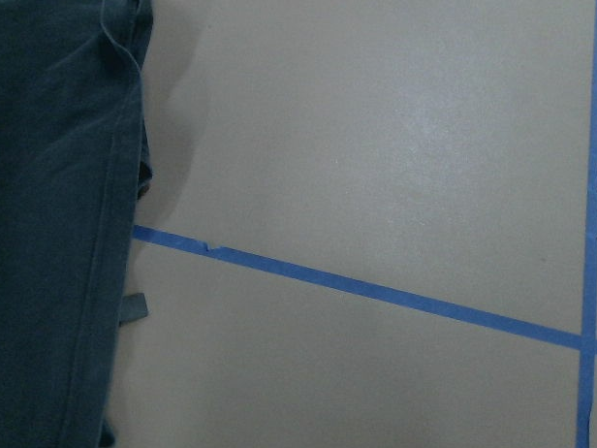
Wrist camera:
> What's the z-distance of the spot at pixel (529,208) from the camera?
32.9 centimeters.
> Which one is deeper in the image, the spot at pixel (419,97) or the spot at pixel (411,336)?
The spot at pixel (419,97).
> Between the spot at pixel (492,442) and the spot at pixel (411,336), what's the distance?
7.8 centimeters.
